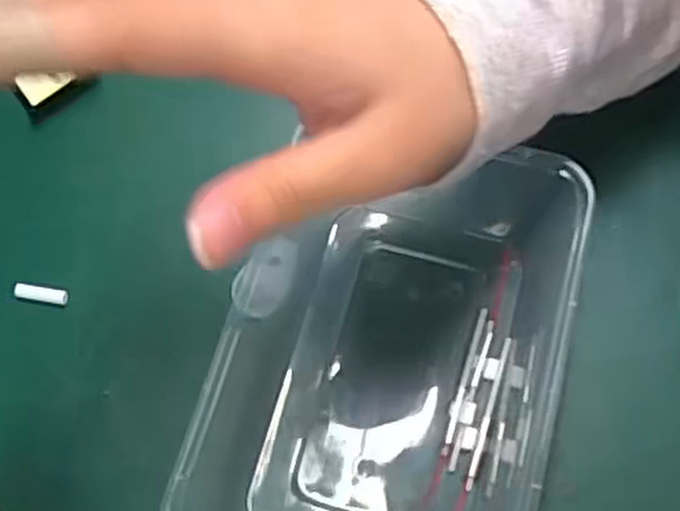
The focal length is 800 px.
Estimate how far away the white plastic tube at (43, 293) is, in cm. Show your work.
Opposite edges: (12, 291), (69, 299)
Actual span ≈ 2.4 cm
Span in the image = √((69 - 12)² + (299 - 291)²) = 58 px
Depth = focal length × actual span / span in the image = 800 × 2.4 / 58 = 33.1 cm
